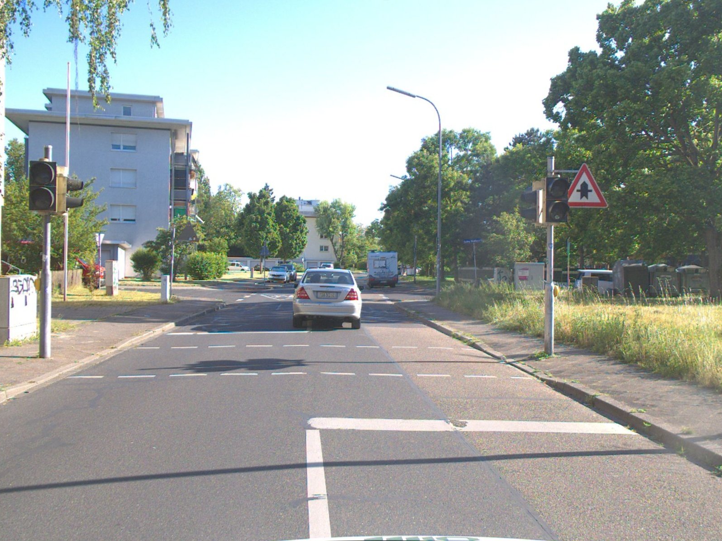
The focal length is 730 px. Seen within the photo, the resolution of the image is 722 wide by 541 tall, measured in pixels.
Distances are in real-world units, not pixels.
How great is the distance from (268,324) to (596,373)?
412 inches

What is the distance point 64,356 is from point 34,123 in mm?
51086

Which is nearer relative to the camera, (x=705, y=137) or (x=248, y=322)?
(x=248, y=322)

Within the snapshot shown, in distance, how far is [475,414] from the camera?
785 centimetres

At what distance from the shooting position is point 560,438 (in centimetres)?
683

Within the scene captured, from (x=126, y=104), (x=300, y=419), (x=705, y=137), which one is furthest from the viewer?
(x=126, y=104)

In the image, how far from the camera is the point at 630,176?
2970cm

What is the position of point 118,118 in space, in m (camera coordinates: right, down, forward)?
(-18.97, -11.35, 57.67)

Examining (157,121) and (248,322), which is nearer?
(248,322)

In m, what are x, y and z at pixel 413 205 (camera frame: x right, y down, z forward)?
(4.12, -4.84, 57.11)

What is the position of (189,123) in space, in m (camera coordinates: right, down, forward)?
(-13.78, -11.27, 58.94)

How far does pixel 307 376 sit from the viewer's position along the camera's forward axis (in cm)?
1026

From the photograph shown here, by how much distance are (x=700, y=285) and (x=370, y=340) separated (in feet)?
59.0

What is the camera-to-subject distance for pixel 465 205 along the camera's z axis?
50153 mm

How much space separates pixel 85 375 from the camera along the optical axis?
10595mm

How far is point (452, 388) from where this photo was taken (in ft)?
30.9

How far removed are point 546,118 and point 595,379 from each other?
20.3 metres

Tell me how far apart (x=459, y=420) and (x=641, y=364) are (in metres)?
4.64

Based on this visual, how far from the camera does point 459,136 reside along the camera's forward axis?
56967mm

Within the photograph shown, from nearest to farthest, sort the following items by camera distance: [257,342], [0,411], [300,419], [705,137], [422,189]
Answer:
[300,419], [0,411], [257,342], [705,137], [422,189]

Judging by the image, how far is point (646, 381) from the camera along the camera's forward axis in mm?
9748

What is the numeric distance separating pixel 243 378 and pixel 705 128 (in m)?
30.2

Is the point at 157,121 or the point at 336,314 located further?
the point at 157,121
